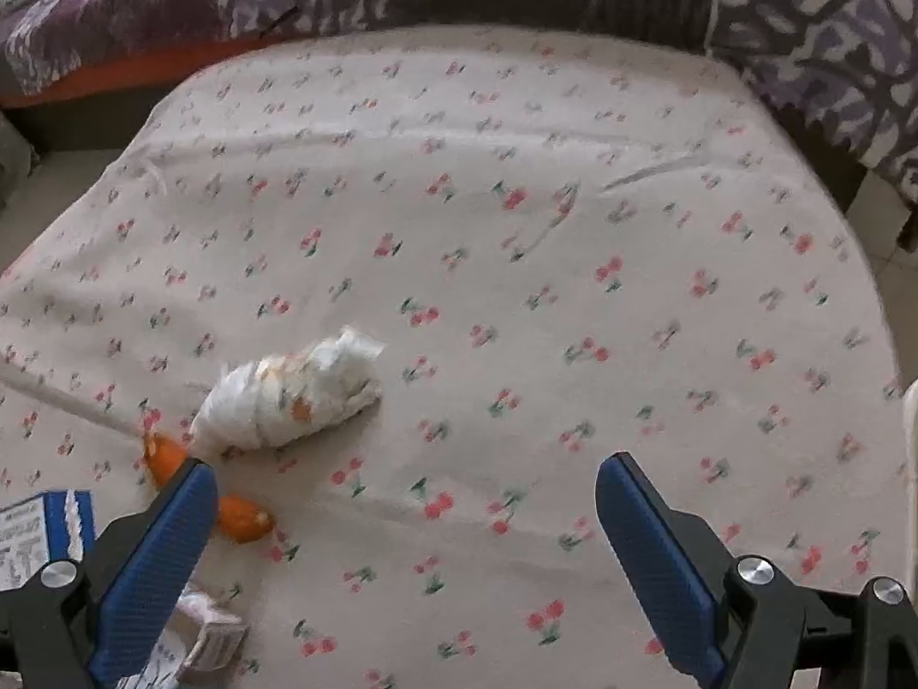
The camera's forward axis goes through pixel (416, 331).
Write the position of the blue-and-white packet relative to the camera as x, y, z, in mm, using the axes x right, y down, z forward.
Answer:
[-205, 111, 209]
